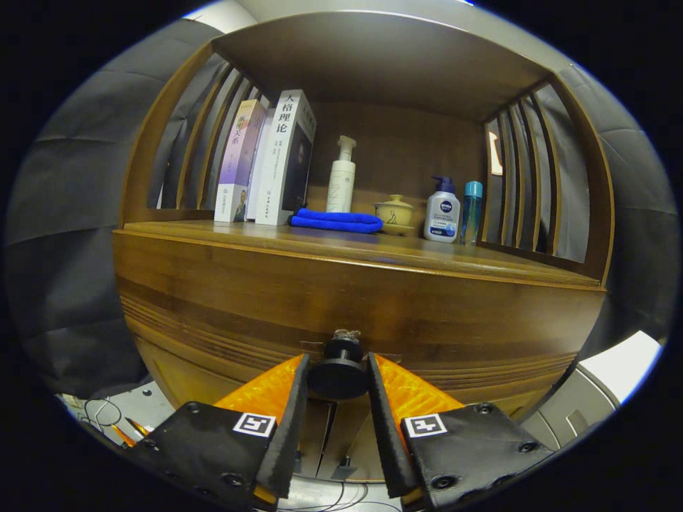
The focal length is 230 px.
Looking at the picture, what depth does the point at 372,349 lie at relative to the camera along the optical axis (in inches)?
5.84

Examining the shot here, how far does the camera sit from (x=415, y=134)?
17.58 inches

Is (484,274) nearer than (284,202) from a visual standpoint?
Yes

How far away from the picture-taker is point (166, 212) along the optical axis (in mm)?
235

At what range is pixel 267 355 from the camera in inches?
6.13

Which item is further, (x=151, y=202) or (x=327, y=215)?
(x=151, y=202)

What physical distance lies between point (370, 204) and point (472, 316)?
388mm

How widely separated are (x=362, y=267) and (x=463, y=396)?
0.522ft

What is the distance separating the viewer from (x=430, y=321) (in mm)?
142

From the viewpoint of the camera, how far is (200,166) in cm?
28.8

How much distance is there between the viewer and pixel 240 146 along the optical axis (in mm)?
279

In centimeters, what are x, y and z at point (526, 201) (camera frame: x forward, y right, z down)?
(29.8, 31.7, -11.3)

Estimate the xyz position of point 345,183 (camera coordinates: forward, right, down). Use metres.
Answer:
(0.379, 0.006, -0.141)

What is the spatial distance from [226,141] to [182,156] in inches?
21.86

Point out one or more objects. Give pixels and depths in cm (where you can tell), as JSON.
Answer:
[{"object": "small ceramic pot", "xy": [394, 213], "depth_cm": 38.8}, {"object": "countertop", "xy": [438, 256]}, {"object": "white pump bottle", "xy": [341, 176], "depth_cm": 37.7}, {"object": "round dark knob", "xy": [339, 371], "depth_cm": 11.5}, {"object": "white-and-blue pump bottle", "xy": [442, 211], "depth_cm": 38.3}, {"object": "folded blue cloth", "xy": [336, 222], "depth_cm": 32.9}]

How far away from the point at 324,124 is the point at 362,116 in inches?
3.58

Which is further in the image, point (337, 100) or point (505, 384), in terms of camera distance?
point (337, 100)

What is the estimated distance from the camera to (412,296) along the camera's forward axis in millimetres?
139
